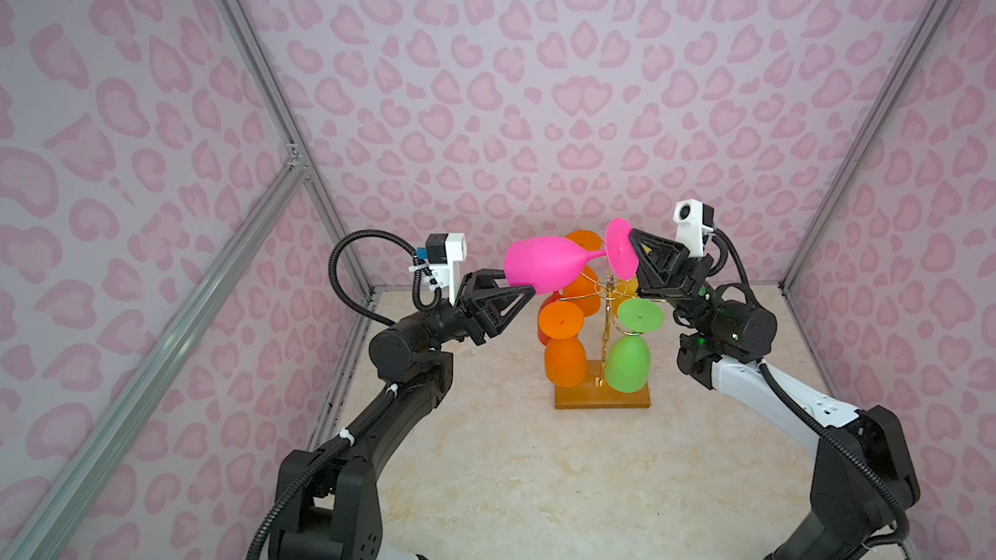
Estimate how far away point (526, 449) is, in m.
0.937
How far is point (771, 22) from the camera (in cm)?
79.6
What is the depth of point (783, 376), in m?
0.564
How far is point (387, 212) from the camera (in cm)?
108.0
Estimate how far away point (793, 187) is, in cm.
104.0
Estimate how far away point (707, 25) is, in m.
0.795
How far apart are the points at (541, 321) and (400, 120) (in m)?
0.542
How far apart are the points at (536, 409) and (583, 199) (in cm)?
50.8
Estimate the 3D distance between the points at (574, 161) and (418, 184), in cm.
36.4
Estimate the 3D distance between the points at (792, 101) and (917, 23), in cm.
21.2
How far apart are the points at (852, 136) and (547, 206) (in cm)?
67.8
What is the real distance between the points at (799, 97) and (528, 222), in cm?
63.1
